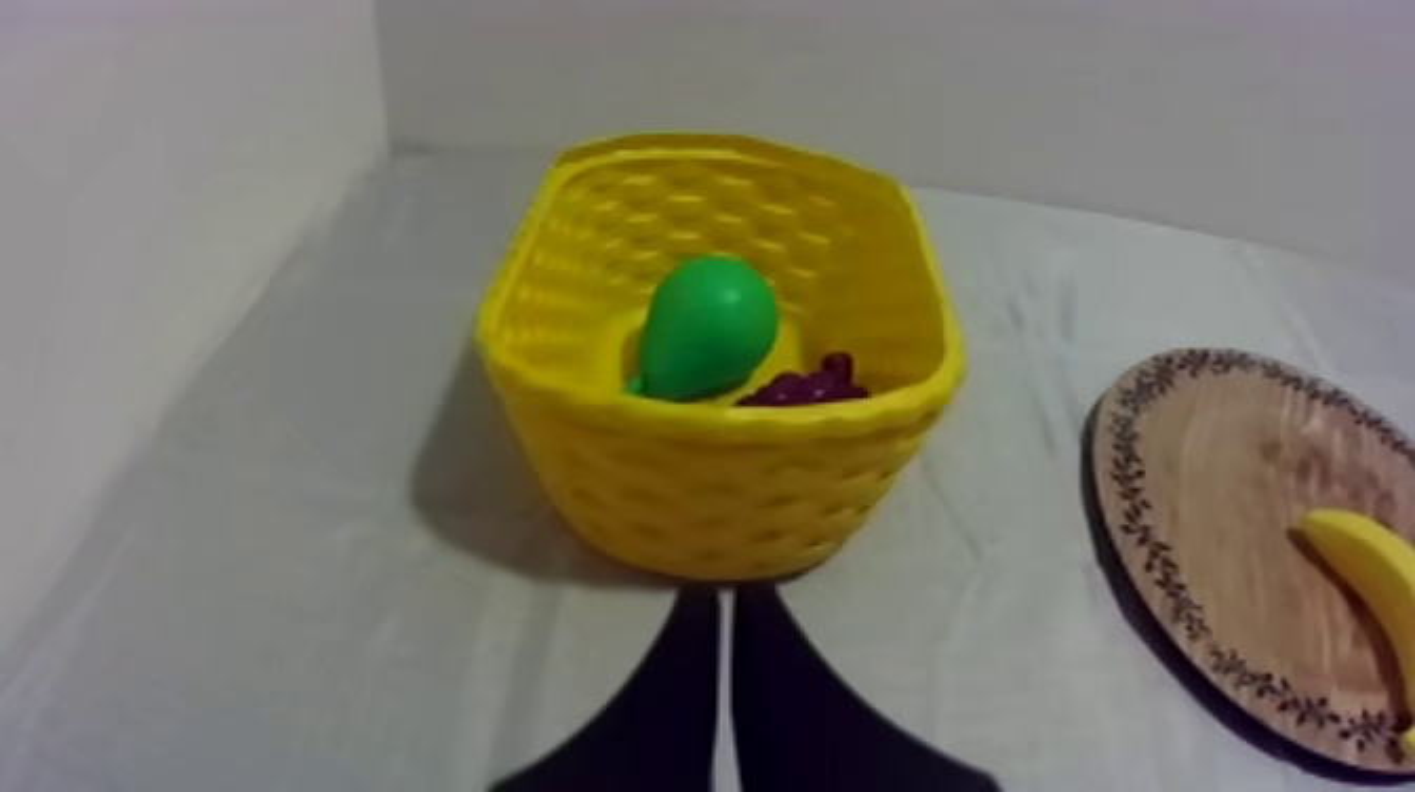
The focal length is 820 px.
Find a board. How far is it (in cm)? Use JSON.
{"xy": [1203, 487], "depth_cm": 38.5}
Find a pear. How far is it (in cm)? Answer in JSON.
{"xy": [708, 327], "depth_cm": 40.1}
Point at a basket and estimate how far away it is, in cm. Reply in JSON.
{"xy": [716, 496], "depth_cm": 29.2}
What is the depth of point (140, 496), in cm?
36.1
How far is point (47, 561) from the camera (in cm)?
30.5
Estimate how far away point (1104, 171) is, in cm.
62.7
